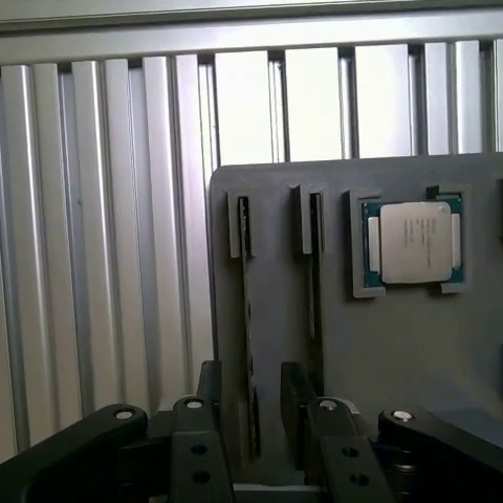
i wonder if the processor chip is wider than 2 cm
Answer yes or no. yes
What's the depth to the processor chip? approx. 21.4 cm
